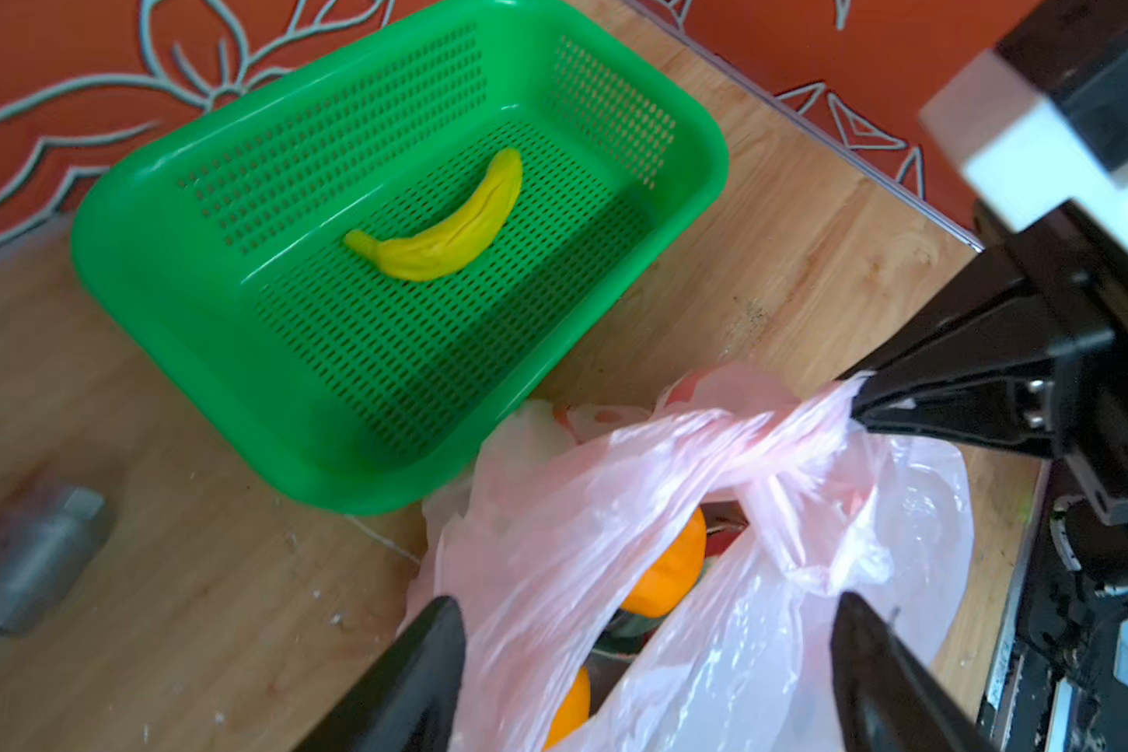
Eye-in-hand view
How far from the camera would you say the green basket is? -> Approx. 369 mm.
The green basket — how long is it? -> Approx. 378 mm.
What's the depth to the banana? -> Approx. 399 mm.
